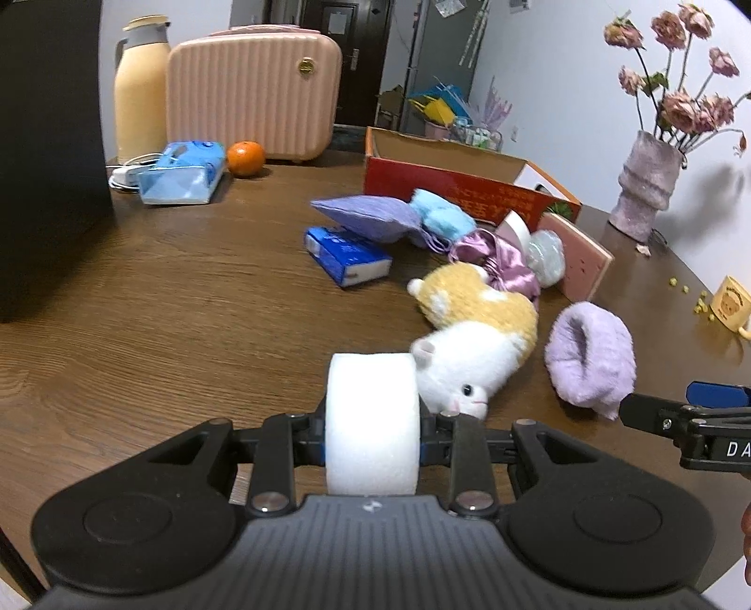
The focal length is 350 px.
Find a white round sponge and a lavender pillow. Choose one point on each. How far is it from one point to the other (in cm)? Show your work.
White round sponge: at (371, 441), depth ≈ 9.8 cm
Lavender pillow: at (379, 219), depth ≈ 29.5 cm
Offset across the image ≈ 11.8 cm
Depth offset = 29.5 − 9.8 = 19.7 cm
Straight-line distance = √(offset across the image² + depth offset²) = √(11.8² + 19.7²) = 23.0 cm
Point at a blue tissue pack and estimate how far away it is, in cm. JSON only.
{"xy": [345, 255], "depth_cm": 30.9}
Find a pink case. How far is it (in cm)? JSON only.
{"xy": [235, 87], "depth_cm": 46.2}
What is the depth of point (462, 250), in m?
0.343
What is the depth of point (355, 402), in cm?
10.4
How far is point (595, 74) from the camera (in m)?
0.949
